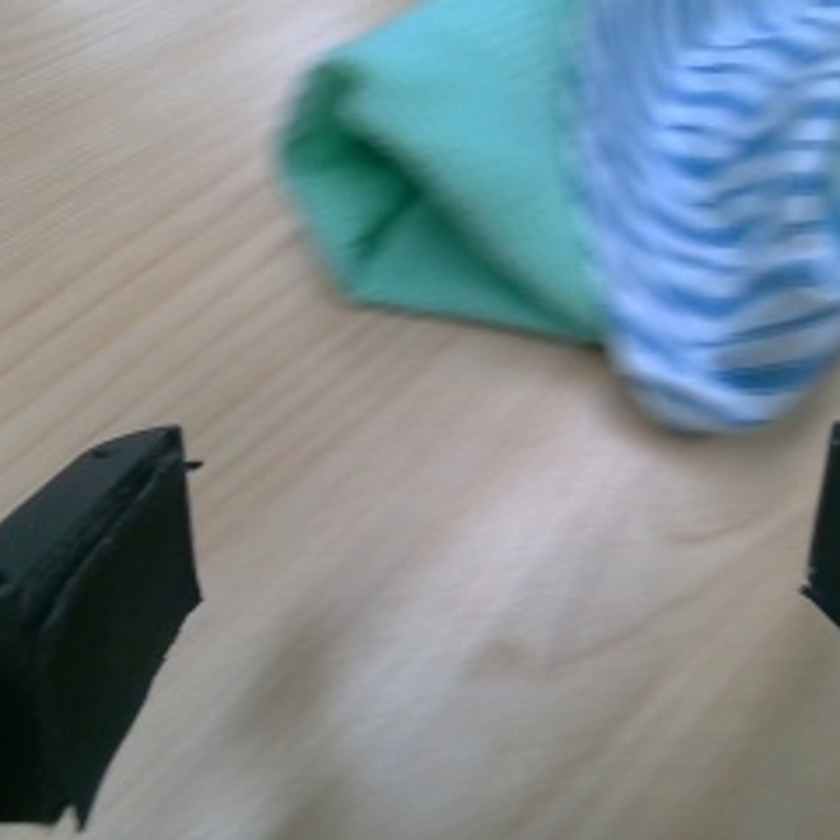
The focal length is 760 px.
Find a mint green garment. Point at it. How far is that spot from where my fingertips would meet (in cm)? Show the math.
Where the fingertips would meet: pixel (489, 463), depth ≈ 11.2 cm
Mint green garment: pixel (421, 145), depth ≈ 15.5 cm
Forward = object depth - fingertip depth = 15.5 - 11.2 = 4.3 cm
Right of the fingertips ≈ -1.0 cm
Down from the fingertips ≈ -6.3 cm
Total distance = √(forward² + right² + down²) = √(4.3² + (-1.0)² + (-6.3)²) = 7.7 cm
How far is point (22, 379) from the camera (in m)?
0.156
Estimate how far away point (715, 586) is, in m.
0.124
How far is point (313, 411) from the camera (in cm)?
14.7
